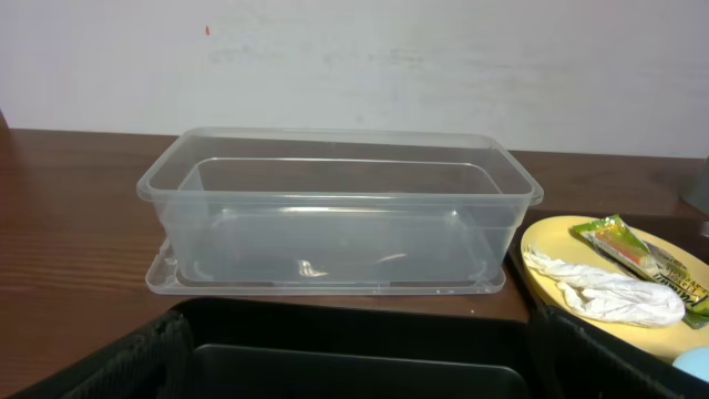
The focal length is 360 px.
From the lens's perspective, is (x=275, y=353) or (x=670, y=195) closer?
(x=275, y=353)

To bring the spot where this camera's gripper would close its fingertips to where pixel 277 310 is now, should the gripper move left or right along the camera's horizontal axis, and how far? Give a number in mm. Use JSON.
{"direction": "left", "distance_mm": 56}

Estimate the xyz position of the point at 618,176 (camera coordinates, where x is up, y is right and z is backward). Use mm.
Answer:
(37, 410, -560)

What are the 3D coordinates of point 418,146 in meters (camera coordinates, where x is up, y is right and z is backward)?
(0.056, 0.063, -0.377)

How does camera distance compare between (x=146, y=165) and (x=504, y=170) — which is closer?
(x=504, y=170)

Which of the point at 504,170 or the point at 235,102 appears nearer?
the point at 504,170

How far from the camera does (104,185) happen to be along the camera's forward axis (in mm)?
456

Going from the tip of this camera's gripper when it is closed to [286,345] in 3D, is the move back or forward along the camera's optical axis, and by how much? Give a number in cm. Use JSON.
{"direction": "forward", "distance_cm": 17.2}

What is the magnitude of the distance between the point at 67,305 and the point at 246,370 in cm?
17.3

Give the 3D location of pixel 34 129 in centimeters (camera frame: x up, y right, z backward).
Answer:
(11.7, -53.1, -58.5)

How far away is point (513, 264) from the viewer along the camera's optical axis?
1.165 ft

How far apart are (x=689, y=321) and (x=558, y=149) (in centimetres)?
38.1

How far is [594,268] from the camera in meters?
0.329

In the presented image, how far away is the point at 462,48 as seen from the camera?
53.3cm

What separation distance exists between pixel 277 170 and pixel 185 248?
0.128 m

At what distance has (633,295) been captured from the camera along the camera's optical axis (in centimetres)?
29.9

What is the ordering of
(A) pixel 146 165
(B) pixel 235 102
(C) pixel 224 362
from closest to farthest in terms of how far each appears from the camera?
(C) pixel 224 362
(A) pixel 146 165
(B) pixel 235 102

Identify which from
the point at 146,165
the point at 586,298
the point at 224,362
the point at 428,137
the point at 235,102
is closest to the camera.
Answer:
the point at 224,362

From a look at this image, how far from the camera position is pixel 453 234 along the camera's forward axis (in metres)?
0.296

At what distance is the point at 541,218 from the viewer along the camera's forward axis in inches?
17.41

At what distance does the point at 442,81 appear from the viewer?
0.556 metres

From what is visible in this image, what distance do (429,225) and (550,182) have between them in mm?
333

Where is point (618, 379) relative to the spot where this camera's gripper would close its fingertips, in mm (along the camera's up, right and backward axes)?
(3, 45, 35)

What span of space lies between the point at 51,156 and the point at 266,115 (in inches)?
12.27

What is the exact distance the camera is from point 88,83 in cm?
54.6

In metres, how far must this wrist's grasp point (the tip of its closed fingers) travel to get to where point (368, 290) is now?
0.229

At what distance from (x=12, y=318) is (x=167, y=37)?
1.318ft
